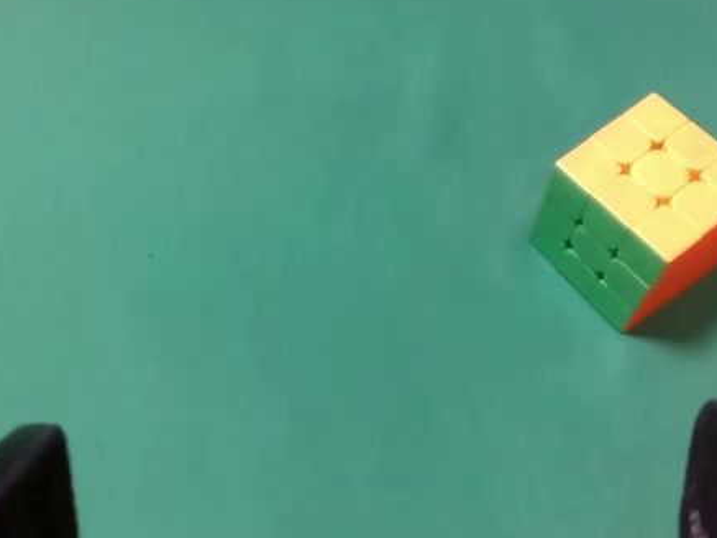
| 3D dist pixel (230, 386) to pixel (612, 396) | 132 mm |
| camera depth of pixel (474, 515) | 323 mm |
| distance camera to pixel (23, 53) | 426 mm |
